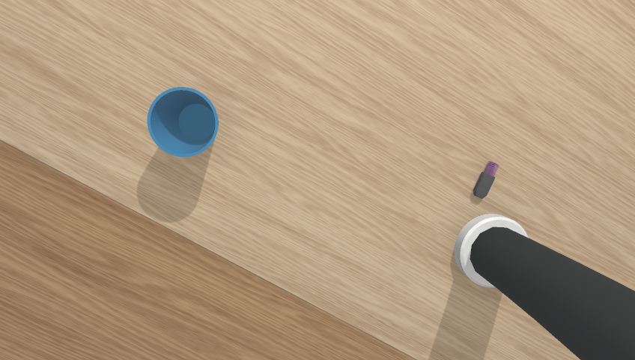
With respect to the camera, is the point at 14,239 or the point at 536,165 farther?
the point at 14,239

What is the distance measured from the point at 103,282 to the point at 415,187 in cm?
126.1

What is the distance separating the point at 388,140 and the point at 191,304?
1.173 metres

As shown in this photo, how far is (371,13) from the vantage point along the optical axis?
1.638ft

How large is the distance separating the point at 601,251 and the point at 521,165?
163 millimetres

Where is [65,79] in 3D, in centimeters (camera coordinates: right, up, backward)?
(-27.7, 11.1, -47.9)

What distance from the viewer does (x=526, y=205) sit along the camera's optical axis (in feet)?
1.799

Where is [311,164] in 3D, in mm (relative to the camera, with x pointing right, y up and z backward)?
(-8, 18, -516)

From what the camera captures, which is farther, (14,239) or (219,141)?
(14,239)

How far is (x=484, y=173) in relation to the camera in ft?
1.728

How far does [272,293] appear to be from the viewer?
1489 mm

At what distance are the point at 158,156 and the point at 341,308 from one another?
0.287 meters

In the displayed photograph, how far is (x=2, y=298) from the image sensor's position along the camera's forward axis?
4.621ft

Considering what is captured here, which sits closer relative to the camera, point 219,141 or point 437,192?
point 219,141

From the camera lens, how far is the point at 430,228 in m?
0.541

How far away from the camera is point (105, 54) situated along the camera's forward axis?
1.572 feet

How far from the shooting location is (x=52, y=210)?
1386 mm
